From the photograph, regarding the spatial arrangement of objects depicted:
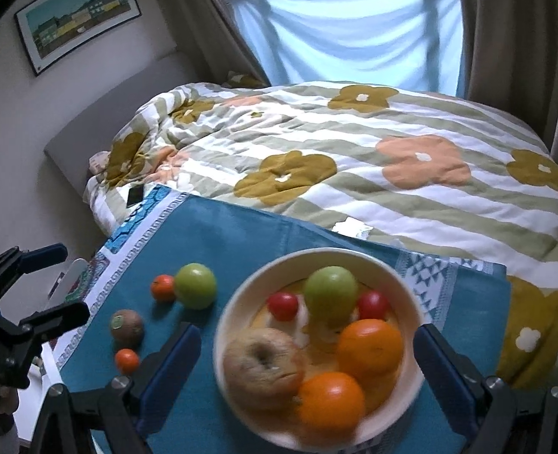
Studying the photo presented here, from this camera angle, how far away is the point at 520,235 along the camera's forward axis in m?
0.395

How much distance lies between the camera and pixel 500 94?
0.756m

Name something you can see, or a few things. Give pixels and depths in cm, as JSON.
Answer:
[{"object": "bowl", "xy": [407, 303], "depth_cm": 21.5}]

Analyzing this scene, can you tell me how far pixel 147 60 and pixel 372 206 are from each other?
63.94 inches

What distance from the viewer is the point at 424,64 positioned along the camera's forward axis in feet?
3.311

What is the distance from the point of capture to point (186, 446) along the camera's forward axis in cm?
19.4

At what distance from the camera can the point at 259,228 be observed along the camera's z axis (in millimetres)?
372

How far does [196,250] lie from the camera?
0.378 metres

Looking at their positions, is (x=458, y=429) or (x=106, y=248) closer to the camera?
(x=458, y=429)

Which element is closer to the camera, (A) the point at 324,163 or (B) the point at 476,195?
(B) the point at 476,195

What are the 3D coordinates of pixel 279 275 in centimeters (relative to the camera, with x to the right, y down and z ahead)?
(0.0, 5.3, 28.3)

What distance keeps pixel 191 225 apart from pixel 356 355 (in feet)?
1.093

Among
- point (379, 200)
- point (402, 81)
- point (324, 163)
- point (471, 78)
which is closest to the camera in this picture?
point (379, 200)

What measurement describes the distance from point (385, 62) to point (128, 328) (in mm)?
1503

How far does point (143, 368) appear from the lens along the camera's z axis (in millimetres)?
74

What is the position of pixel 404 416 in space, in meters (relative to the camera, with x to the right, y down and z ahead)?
(0.107, 0.165, 0.167)

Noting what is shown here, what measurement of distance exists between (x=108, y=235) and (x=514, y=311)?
127.8 centimetres

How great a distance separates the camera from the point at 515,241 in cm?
39.5
